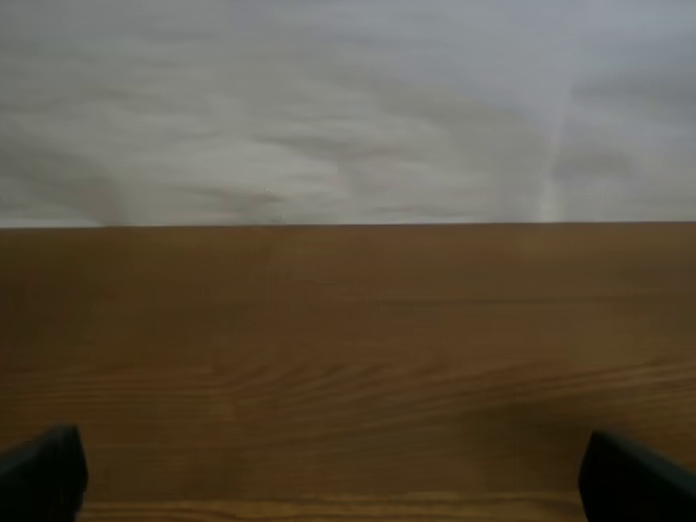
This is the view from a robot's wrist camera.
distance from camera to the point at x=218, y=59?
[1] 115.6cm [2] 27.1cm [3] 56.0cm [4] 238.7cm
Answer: 3
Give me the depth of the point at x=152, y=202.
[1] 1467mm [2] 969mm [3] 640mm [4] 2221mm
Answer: 3
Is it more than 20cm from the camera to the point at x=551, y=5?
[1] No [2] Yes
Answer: 2
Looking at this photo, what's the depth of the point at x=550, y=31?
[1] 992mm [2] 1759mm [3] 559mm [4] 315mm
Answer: 3
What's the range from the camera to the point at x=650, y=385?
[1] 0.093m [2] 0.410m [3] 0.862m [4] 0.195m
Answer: 2
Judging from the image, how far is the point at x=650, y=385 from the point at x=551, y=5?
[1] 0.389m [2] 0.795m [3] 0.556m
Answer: 1
